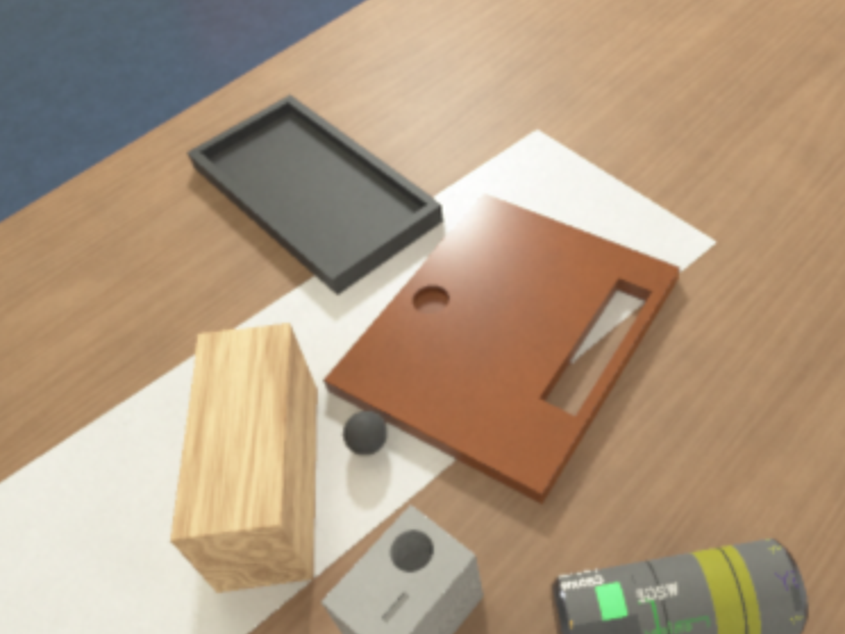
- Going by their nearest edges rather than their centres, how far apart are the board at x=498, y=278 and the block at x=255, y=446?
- 0.7 cm
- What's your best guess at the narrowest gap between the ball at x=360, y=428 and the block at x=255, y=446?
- 2.1 cm
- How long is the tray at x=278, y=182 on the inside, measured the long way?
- 20.7 cm
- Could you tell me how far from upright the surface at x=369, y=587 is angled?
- 90 deg
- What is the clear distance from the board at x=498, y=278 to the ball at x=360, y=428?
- 0.5 cm
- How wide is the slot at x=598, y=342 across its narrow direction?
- 2.8 cm
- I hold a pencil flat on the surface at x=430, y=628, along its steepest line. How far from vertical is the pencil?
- 1 deg
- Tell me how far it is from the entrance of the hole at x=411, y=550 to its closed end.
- 3.0 cm
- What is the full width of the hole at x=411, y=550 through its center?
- 2.4 cm
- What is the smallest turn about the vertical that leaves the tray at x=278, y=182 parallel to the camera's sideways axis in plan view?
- 49 deg
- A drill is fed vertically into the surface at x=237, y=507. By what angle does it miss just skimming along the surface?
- 90 deg
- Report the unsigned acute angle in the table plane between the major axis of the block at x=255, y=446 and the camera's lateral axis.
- 86 deg
